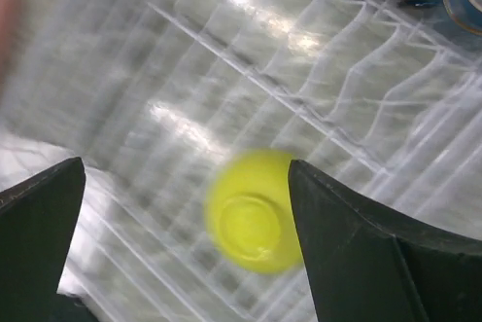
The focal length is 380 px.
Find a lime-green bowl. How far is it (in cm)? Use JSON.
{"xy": [250, 220], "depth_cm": 30.0}
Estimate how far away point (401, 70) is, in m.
0.32
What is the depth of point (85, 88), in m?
0.47
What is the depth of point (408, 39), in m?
0.32
